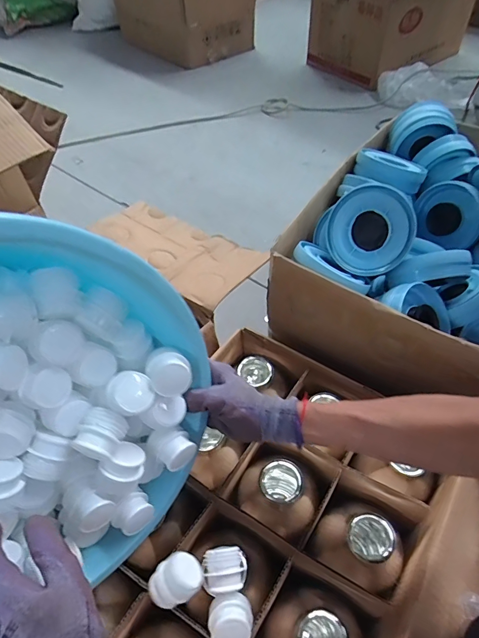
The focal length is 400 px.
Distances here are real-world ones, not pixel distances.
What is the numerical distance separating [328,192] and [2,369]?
58.8 centimetres

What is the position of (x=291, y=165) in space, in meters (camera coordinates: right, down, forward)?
(0.193, -0.550, 1.498)

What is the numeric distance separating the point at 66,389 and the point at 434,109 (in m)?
0.834

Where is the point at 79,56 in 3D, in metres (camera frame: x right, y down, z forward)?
(-0.749, -1.228, 2.077)

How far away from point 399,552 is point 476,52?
231.5 cm

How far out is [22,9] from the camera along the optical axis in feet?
7.127

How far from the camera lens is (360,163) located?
0.754 metres

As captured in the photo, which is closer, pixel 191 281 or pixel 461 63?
pixel 191 281

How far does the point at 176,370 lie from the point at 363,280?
36.5 centimetres

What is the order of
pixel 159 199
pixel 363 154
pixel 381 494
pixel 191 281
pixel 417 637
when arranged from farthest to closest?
pixel 159 199
pixel 363 154
pixel 191 281
pixel 381 494
pixel 417 637

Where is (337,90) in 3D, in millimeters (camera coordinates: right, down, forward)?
(428, -979, 1810)

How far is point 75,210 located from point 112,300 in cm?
101.2

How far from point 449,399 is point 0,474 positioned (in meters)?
0.413

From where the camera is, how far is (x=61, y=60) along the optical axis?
2.049 metres

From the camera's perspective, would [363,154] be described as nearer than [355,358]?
No

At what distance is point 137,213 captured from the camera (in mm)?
847

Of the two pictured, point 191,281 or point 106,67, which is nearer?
point 191,281

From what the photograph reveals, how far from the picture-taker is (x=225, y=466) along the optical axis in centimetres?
53.3

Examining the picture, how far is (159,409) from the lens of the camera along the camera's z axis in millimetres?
403

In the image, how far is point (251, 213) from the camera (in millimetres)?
1166

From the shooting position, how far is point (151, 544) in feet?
1.521

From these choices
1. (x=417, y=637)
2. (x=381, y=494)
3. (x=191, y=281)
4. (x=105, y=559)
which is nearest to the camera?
(x=417, y=637)

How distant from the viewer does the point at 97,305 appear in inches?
15.41
